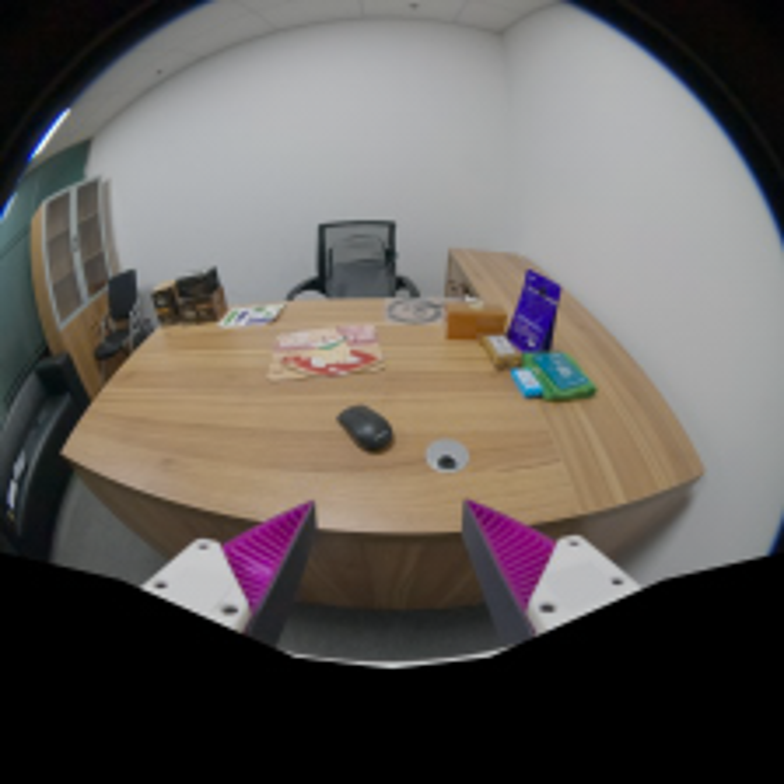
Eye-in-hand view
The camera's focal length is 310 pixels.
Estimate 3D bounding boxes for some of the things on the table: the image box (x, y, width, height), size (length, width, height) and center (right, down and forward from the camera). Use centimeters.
black computer mouse: [336, 406, 56, 46]; [9.8, 5.6, 3.1]; [-4.6, 6.2, 50.0] cm

